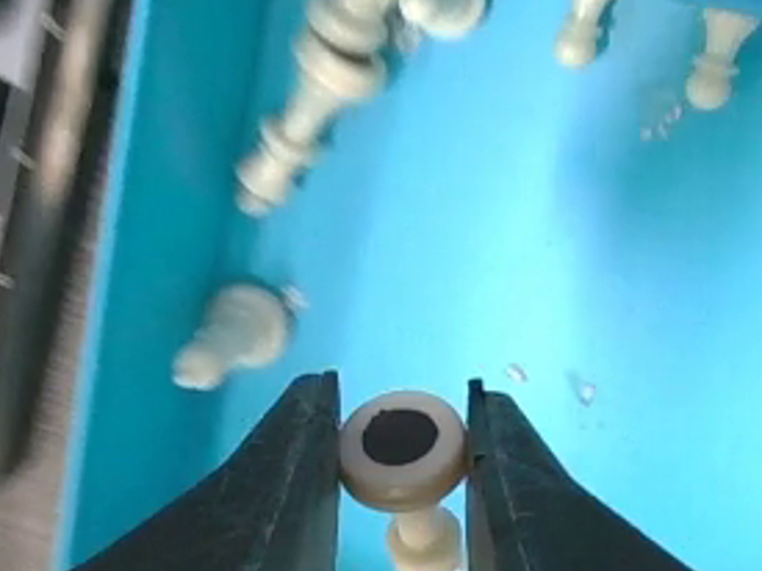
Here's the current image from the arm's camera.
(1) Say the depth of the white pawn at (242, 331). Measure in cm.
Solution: Around 24.6 cm.
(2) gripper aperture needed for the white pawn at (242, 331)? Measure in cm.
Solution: Around 1.9 cm.
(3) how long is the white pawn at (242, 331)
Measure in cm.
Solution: Around 2.6 cm.
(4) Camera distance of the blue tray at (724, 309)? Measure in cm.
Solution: Around 22.4 cm.
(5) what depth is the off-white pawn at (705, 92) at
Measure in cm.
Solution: Around 20.3 cm.
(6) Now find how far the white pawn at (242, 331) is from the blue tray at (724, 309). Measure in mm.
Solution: Around 105 mm.
